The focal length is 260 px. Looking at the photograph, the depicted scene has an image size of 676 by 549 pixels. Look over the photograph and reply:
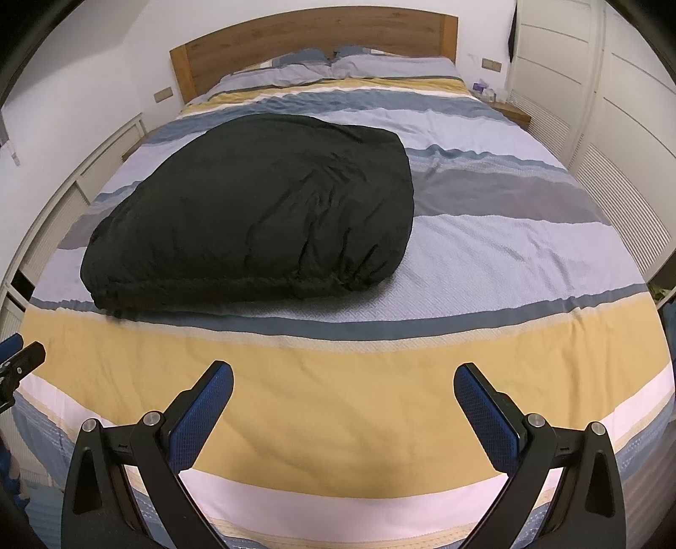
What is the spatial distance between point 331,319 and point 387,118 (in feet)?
1.997

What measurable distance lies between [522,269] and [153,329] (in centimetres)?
51.5

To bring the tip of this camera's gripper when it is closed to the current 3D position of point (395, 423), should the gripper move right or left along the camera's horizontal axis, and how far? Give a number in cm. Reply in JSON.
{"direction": "right", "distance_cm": 4.8}

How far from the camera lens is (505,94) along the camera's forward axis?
102.3 centimetres

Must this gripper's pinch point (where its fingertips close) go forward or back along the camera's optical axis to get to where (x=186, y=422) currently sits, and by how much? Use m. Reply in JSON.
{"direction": "back", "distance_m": 0.064}

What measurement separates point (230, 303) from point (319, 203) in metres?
0.166

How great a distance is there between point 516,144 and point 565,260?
446 millimetres

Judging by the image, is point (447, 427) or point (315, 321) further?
point (315, 321)

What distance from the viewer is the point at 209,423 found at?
0.080m

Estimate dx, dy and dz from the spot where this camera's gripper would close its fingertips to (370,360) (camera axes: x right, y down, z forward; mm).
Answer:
(27, 38, 125)

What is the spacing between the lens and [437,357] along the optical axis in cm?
24.7

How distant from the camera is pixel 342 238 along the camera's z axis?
0.240 metres

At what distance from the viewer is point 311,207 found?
24.6cm

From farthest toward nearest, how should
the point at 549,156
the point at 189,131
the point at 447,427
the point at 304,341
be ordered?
1. the point at 189,131
2. the point at 549,156
3. the point at 304,341
4. the point at 447,427

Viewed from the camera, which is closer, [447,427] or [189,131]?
[447,427]

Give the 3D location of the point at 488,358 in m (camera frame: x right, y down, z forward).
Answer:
(0.154, 0.077, 0.238)

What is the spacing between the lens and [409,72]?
89.3 centimetres

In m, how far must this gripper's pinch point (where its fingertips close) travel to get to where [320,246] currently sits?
0.133

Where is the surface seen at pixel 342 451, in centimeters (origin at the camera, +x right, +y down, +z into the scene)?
(0.1, 15.1, 20.5)

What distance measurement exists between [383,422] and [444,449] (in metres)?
0.067

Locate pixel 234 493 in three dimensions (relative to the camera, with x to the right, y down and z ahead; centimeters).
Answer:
(-10.5, 20.2, 17.8)

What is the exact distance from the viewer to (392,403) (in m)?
0.227

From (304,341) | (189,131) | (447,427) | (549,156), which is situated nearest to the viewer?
(447,427)

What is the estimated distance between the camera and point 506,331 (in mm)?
251

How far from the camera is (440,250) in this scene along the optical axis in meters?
0.318

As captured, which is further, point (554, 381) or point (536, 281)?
point (536, 281)

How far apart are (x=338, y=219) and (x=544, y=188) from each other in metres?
0.478
